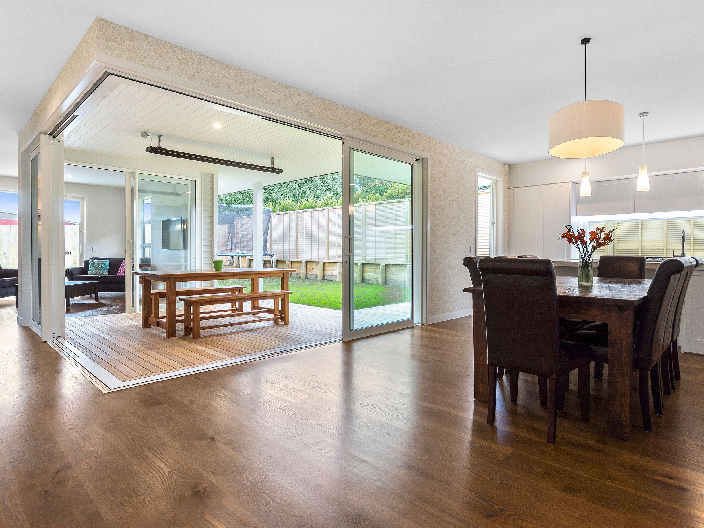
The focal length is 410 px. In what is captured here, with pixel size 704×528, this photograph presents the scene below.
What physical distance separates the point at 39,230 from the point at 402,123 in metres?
4.19

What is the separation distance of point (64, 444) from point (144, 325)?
3430 millimetres

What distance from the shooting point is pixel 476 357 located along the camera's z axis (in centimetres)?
273

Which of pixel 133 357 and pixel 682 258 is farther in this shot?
pixel 133 357

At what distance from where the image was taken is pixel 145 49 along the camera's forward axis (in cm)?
289

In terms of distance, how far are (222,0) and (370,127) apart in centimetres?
236

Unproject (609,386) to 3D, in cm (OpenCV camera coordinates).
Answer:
(137, 65, 221)

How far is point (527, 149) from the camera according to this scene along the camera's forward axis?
621cm

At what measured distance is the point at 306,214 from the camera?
10739mm

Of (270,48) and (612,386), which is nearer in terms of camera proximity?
(612,386)

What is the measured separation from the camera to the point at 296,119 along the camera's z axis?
3.84 m

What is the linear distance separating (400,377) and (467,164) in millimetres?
4176

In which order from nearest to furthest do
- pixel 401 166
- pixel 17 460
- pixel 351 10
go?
pixel 17 460 → pixel 351 10 → pixel 401 166

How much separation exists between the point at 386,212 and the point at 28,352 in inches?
155

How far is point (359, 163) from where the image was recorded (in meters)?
4.55

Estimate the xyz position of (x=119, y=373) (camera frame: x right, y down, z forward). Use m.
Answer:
(-1.83, 0.86, 3.16)

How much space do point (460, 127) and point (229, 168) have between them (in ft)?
12.9

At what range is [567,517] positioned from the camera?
1478mm

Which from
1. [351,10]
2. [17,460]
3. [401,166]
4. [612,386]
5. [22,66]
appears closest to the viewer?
[17,460]

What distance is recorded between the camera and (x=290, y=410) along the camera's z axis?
8.04 ft

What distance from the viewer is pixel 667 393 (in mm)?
2816

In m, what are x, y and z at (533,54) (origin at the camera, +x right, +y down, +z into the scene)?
(1.44, -1.66, 3.28)

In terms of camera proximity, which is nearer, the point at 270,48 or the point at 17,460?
the point at 17,460
